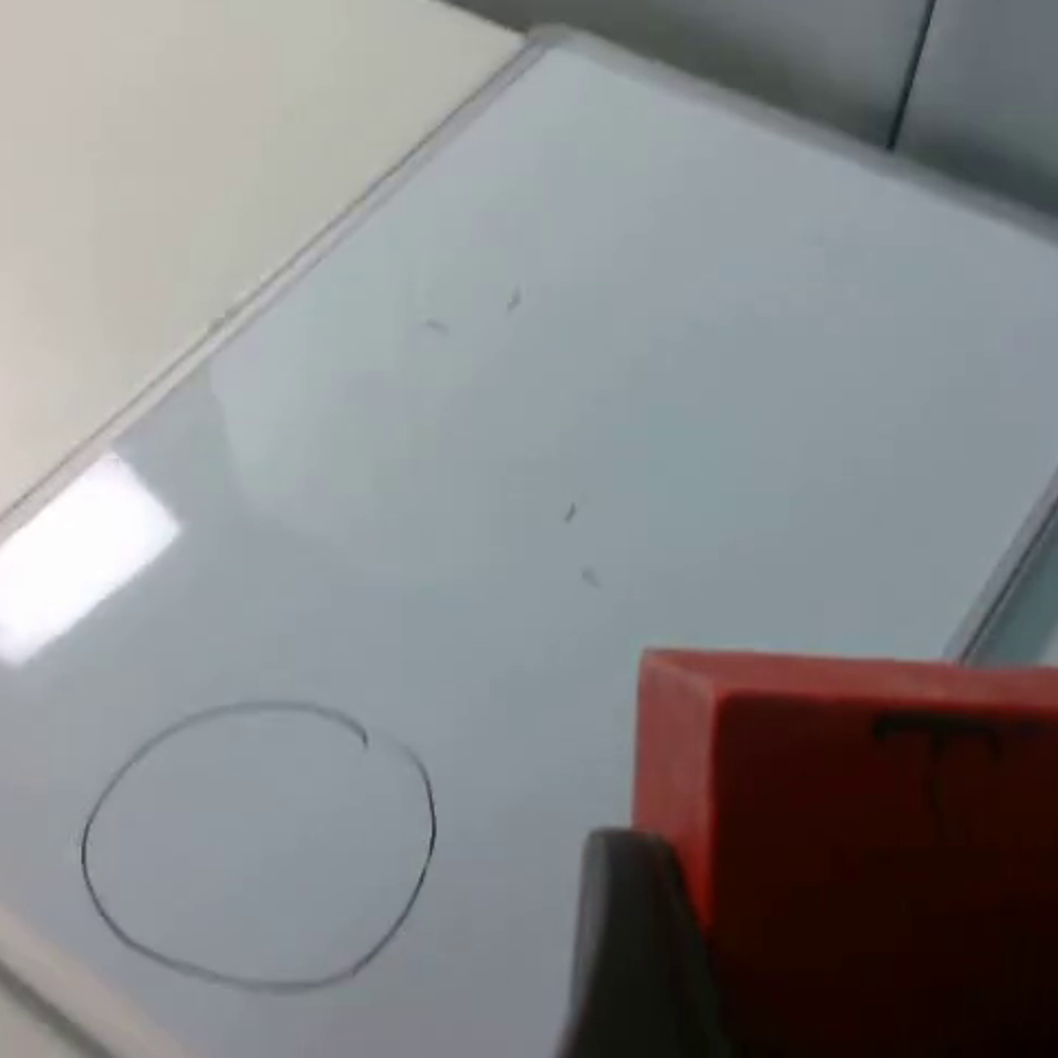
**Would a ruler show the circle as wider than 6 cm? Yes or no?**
Yes

